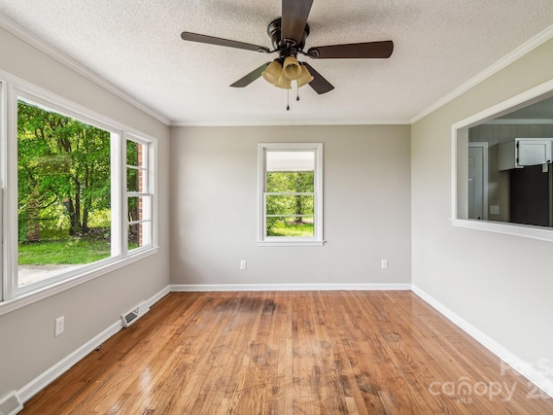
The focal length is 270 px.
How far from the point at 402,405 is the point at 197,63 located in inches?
116

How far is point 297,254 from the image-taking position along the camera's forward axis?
402 cm

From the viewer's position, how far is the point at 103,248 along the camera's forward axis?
2870mm

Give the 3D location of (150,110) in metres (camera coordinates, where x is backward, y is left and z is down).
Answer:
(-3.50, 1.58, -1.22)

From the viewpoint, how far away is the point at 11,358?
1816 millimetres

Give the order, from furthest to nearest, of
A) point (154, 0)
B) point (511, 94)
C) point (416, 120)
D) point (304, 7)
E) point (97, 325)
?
point (416, 120)
point (97, 325)
point (511, 94)
point (154, 0)
point (304, 7)

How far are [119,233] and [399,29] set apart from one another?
314cm

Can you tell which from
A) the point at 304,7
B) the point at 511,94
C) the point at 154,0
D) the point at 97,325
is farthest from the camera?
the point at 97,325

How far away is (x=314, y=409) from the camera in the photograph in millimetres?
1709

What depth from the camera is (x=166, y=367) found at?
221 cm

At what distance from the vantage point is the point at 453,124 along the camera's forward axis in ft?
9.29

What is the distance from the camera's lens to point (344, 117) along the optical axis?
12.3ft

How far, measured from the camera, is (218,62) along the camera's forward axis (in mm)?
2304

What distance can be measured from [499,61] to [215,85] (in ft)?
8.24

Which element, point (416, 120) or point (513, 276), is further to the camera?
point (416, 120)

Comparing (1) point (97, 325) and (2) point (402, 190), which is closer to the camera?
(1) point (97, 325)

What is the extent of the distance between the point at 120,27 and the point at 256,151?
2320 millimetres

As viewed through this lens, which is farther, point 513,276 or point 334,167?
point 334,167

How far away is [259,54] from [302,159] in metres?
2.06

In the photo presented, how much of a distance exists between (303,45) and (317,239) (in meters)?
2.80

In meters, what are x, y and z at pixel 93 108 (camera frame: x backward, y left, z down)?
(-2.58, 1.66, -0.91)

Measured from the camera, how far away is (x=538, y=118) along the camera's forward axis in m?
3.39

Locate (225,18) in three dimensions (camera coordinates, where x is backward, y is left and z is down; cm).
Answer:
(-176, 32, -121)
